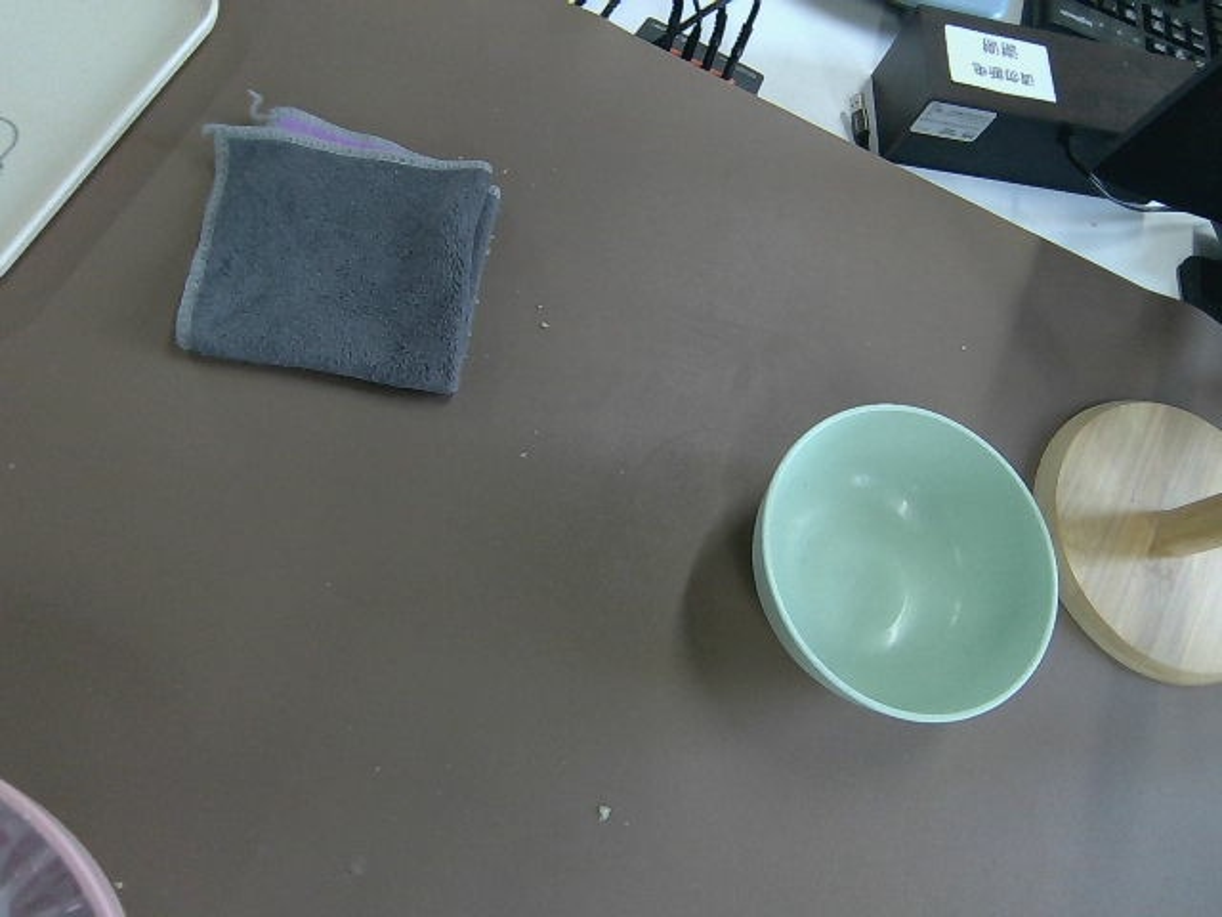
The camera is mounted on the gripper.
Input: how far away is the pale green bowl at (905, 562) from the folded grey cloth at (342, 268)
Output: 29.4 cm.
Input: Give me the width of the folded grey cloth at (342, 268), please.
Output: 12.7 cm.
